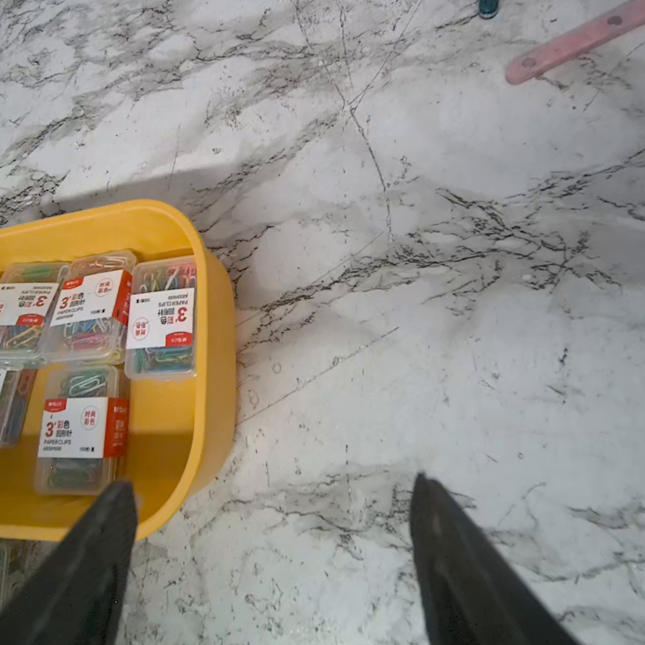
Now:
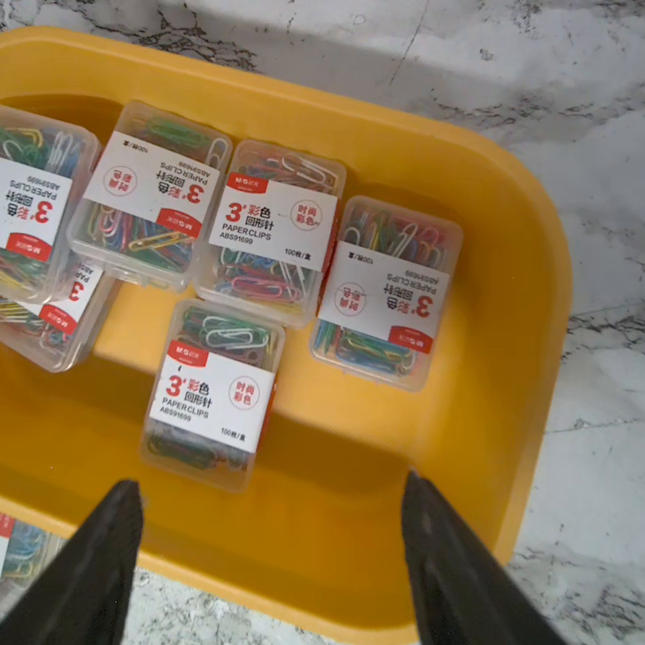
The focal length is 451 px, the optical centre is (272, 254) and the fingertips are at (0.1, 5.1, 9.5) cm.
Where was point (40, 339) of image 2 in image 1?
out of view
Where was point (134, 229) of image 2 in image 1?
[7, 334]
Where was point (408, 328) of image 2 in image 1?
[175, 332]
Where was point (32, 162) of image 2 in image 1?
out of view
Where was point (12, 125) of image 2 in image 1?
out of view
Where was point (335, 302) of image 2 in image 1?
[132, 334]
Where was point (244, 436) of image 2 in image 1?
[93, 448]
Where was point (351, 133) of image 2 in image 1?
[122, 227]
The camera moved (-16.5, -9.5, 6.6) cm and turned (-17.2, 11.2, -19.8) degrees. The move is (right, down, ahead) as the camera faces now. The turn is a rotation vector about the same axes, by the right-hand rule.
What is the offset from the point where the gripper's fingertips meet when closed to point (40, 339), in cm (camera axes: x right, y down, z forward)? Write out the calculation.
Same point in image 1: out of view, so can't triangulate
Estimated depth ≈ 20.2 cm
Right of the camera ≈ -10.4 cm
Down from the camera ≈ 3.6 cm
From the fingertips = (right, down, depth) − fingertips = (-10.4, 3.6, 20.2) − (0.1, 5.1, 9.5) = (-10.5, -1.5, 10.7) cm
Is that point where the fingertips would close? no
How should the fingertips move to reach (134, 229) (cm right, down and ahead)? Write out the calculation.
Same point in image 1: (7, 334)
Lens distortion: small
Without the rotation = (7, 334) rotated by (17.2, -11.2, 19.8) degrees = (-126, 72)
Disparity in x = -126 − 134 = -260 px
Pixels from centre = -126 − 272 = -398 px
Depth = (focal length × move right − pixels from centre × move ahead) ÷ disparity = (451 × (-16.5) − (-398) × 6.6) ÷ (-260) = (-7441.5 − (-2626.8)) ÷ (-260) = -4814.7 ÷ (-260) = 18.5 cm
Right of the camera = (x − centre x) × depth ÷ focal length = (134 − 272) × 18.5 ÷ 451 = -5.7 cm
Down from the camera = (y − centre y) × depth ÷ focal length = (229 − 254) × 18.5 ÷ 451 = -1.0 cm
From the fingertips = (right, down, depth) − fingertips = (-5.7, -1.0, 18.5) − (0.1, 5.1, 9.5) = (-5.8, -6.1, 9.0) cm
Is that point where the fingertips would close? no
